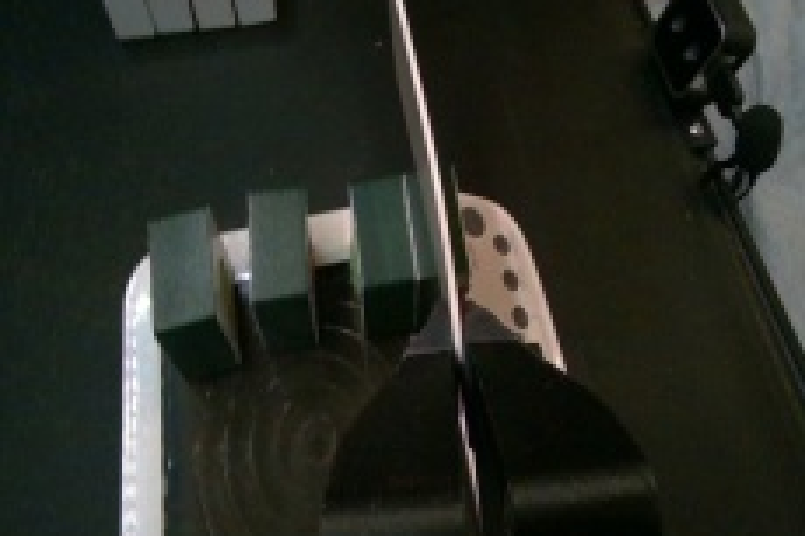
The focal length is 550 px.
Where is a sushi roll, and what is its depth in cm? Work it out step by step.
Position in the image: (281, 268)
Endpoints: (251, 273), (311, 268)
Apparent size = √((311 - 251)² + (273 - 268)²) = 60 px
True size ≈ 2.1 cm
Distance = focal length · true size / apparent size = 550 · 2.1 / 60 = 19.2 cm
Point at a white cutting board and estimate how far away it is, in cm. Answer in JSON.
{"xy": [264, 471], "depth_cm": 21.2}
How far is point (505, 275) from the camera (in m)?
0.261
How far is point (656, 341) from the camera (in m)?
0.284
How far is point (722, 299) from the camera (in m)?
0.299
